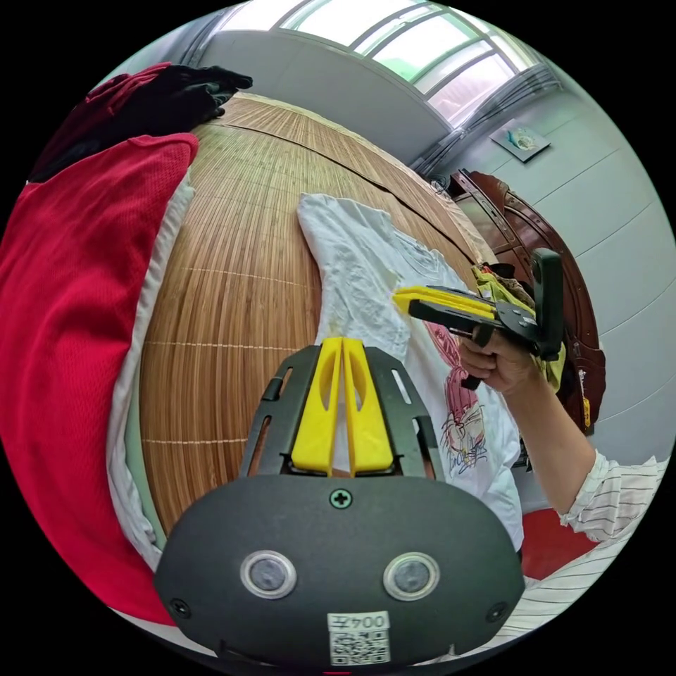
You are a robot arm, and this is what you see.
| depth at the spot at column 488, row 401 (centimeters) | 39.8 |
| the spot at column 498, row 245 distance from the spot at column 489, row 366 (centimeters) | 179.7 |
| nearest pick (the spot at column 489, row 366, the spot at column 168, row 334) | spot at column 168, row 334 |
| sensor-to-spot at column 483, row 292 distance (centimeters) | 69.5 |
